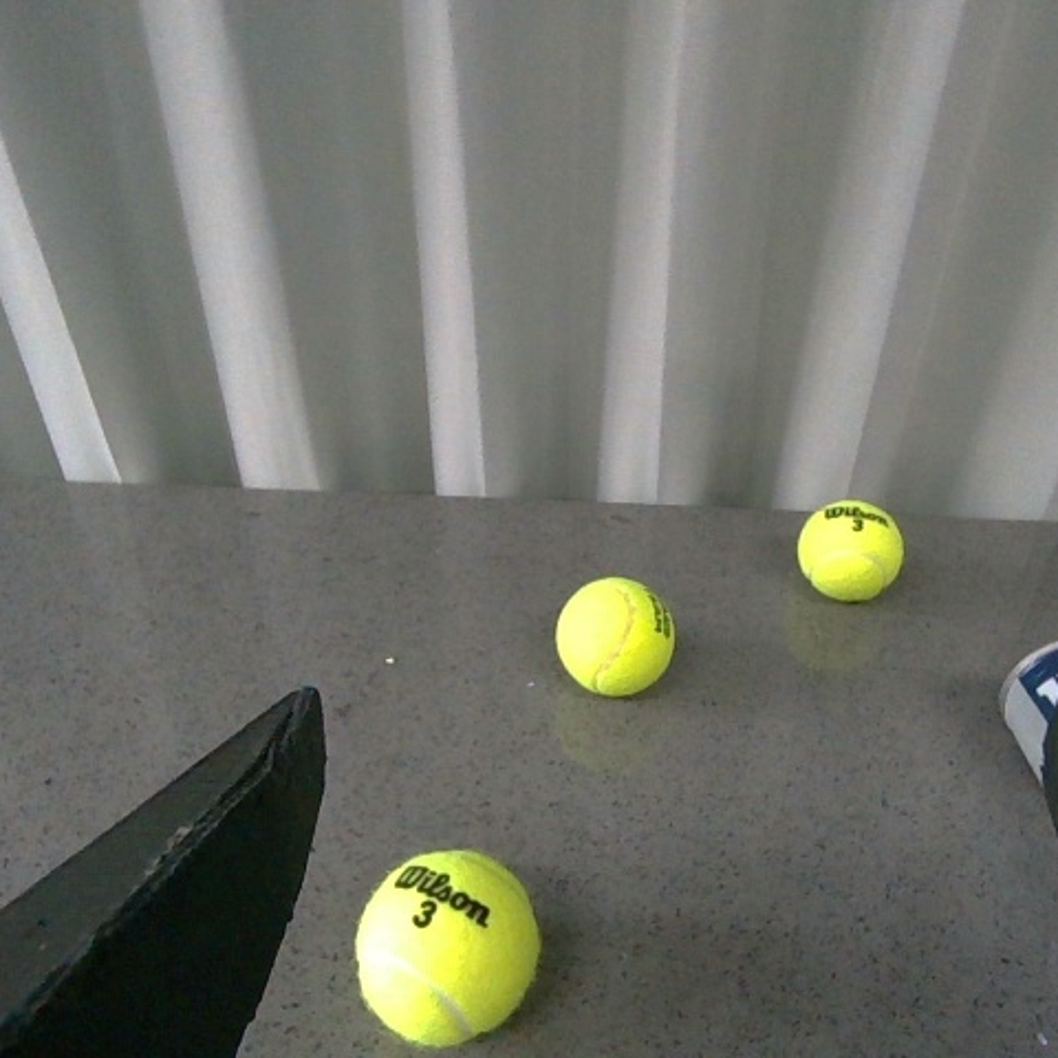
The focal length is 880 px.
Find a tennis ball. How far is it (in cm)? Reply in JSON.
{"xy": [448, 931], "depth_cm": 30.9}
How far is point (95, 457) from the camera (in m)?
0.695
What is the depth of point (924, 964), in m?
0.373
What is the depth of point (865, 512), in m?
0.586
